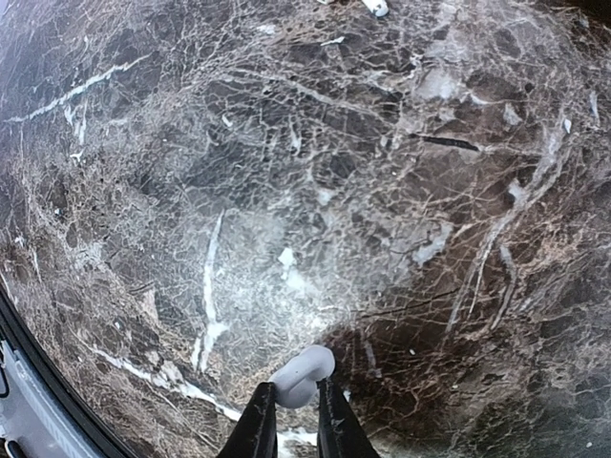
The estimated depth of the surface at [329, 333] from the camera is one hundred seven millimetres.
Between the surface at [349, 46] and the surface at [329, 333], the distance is ninety-eight millimetres.
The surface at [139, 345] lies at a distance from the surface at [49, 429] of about two hundred sixty-one millimetres.
